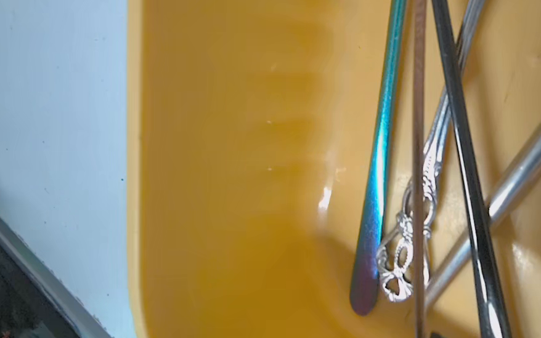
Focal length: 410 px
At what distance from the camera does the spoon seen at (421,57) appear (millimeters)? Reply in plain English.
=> In this image, the depth of the spoon seen at (421,57) is roughly 115mm.
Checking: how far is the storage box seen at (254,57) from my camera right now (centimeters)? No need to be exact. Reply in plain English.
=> The storage box seen at (254,57) appears at a camera distance of 12cm.
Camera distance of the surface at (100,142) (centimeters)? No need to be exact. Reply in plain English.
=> The distance from the camera to the surface at (100,142) is 26cm.
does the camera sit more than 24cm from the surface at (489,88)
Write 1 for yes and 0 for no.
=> 0
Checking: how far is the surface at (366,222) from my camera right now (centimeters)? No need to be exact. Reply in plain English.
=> The surface at (366,222) appears at a camera distance of 14cm.
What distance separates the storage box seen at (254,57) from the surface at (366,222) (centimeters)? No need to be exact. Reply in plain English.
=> The actual distance between the storage box seen at (254,57) and the surface at (366,222) is close to 6cm.
